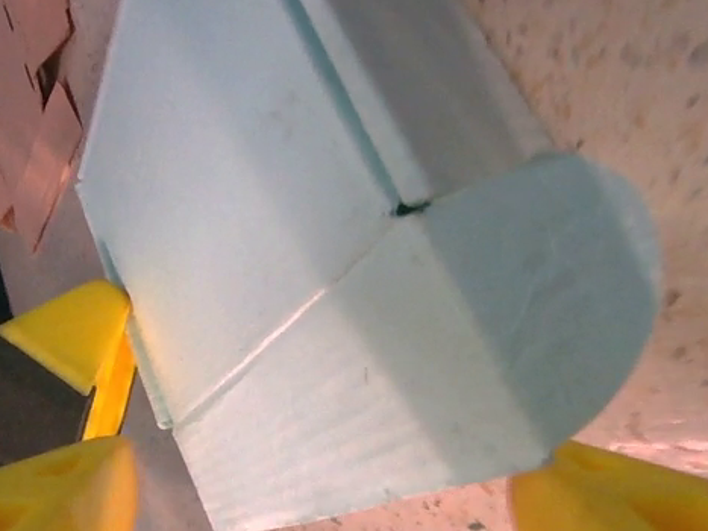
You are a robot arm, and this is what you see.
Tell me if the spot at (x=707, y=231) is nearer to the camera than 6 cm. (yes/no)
No.
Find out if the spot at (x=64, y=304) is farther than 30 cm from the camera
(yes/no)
No.
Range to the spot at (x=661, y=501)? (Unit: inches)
It's about 2.9 in away.
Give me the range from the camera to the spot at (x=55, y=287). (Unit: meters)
Somewhere near 0.458 m.
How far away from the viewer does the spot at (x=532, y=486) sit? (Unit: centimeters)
Roughly 8.8 cm.
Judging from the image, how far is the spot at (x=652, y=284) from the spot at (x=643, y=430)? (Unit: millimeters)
It's about 29 mm.
